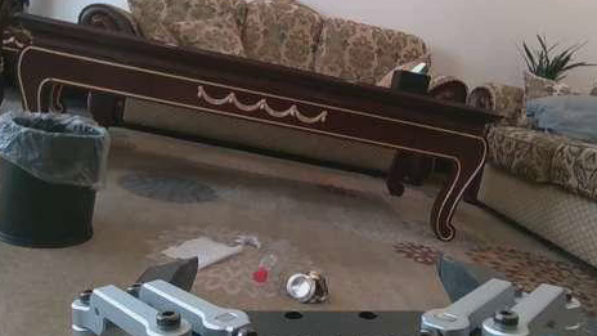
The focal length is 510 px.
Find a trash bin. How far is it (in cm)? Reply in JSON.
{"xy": [52, 153], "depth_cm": 107.9}
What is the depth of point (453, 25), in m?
3.806
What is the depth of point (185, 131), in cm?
288.7
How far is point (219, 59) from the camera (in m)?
1.667
